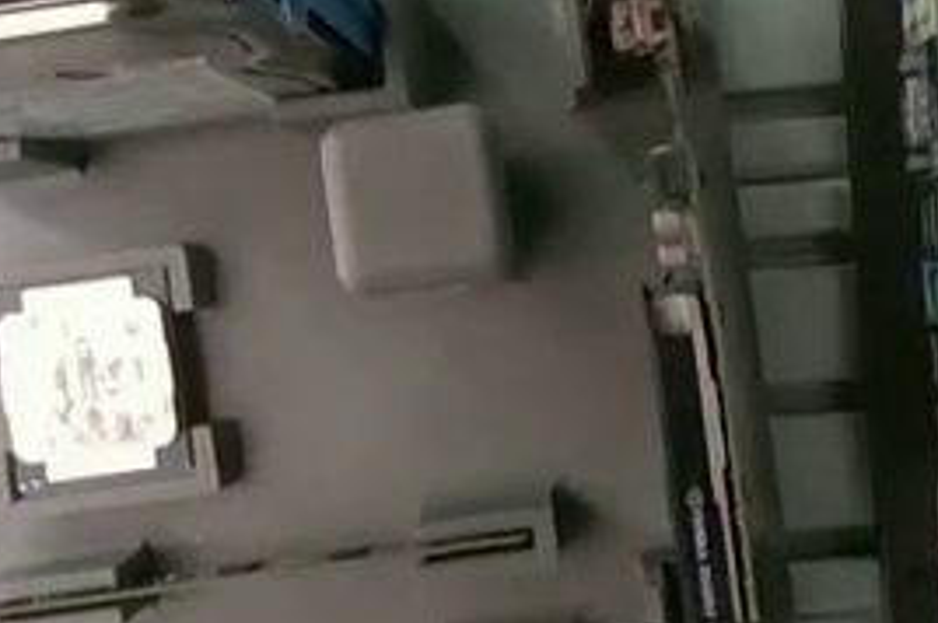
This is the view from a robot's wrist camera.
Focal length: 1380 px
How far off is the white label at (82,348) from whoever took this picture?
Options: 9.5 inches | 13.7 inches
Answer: 13.7 inches
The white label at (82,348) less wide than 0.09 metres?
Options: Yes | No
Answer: Yes
